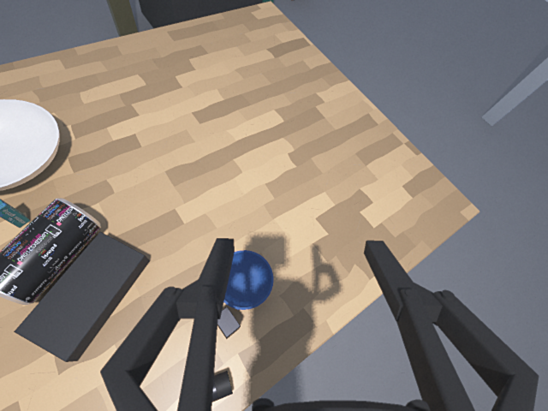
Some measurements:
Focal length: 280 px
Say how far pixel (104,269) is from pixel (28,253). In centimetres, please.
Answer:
8
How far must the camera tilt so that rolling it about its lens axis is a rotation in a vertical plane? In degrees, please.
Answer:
62
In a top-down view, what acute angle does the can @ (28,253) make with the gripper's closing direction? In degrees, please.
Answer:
64
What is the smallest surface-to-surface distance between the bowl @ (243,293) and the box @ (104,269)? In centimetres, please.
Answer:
10
